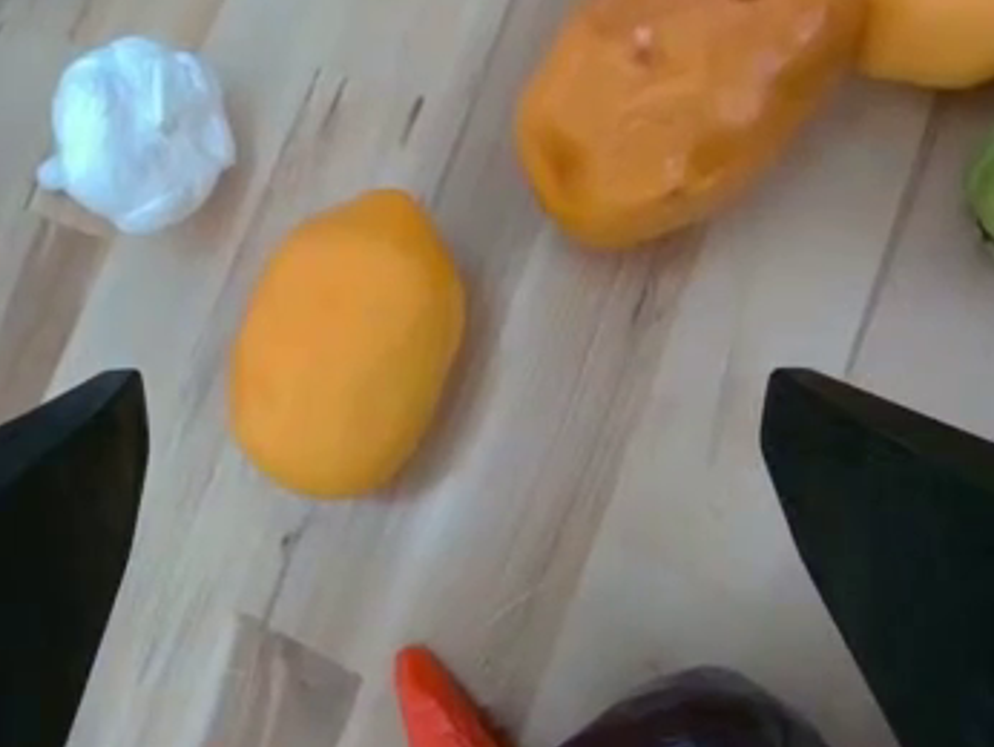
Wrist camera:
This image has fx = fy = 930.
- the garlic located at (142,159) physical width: 5cm
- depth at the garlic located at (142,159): 27cm
